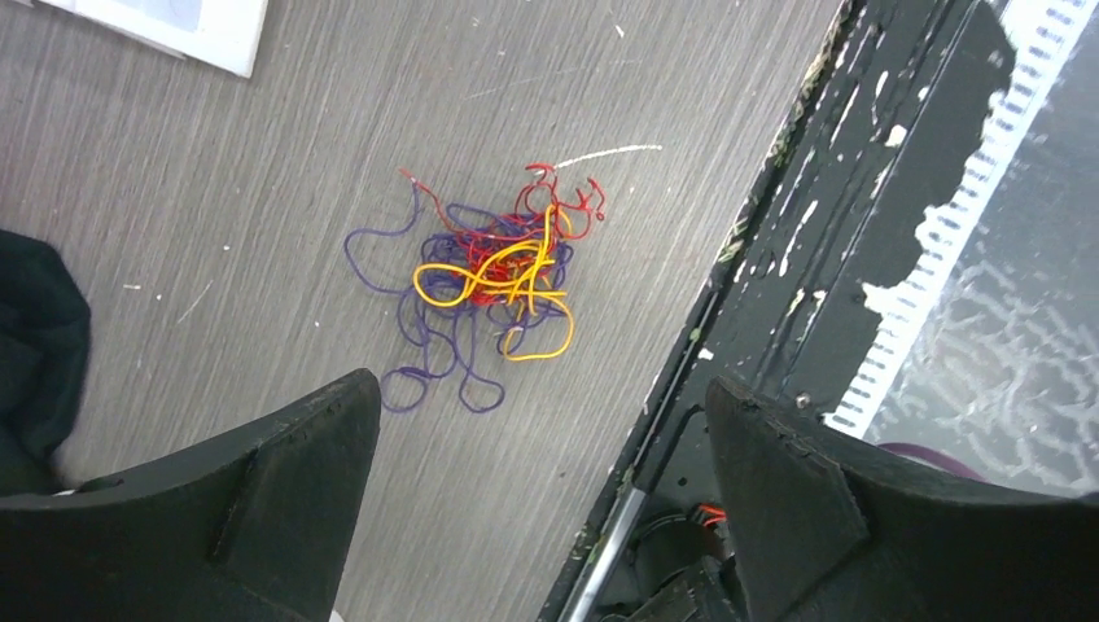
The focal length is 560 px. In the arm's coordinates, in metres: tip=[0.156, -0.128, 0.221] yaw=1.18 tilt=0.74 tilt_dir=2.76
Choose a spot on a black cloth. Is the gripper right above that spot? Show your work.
Black cloth: at (43, 307)
Where the gripper would land: (548, 299)
Error right in the picture ≈ -0.310 m
Error up in the picture ≈ -0.002 m
Picture right, in the arm's axes = (cos(yaw), sin(yaw)) = (cos(1.18), sin(1.18)) = (0.381, 0.925)
Picture up, in the arm's axes = (-sin(yaw), cos(yaw)) = (-0.925, 0.381)
Move = error right * picture right + error up * picture up = -0.310 * (0.381, 0.925) + (-0.002) * (-0.925, 0.381) = (-0.116, -0.288) m
New position = tip + move = (0.156, -0.128) + (-0.116, -0.288) = (0.040, -0.416) m
Length of the move = sqrt((-0.116)^2 + (-0.288)^2) = 0.310 m
Lined up (within 0.02 m)? 0.310 >= 0.02, so no
